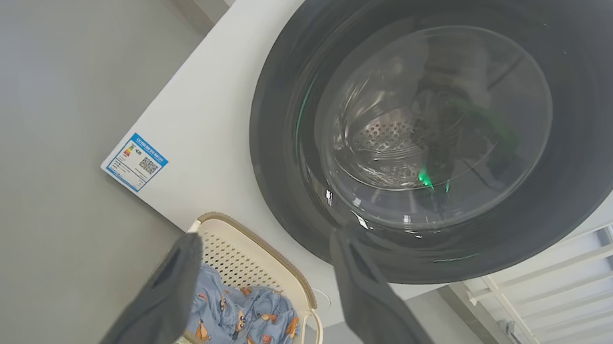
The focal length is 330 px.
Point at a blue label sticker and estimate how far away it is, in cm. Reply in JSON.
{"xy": [137, 164], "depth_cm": 54.4}
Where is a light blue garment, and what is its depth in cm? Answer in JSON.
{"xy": [243, 322], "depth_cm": 55.5}
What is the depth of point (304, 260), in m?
0.627
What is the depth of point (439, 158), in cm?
50.0
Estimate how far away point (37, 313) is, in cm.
41.3
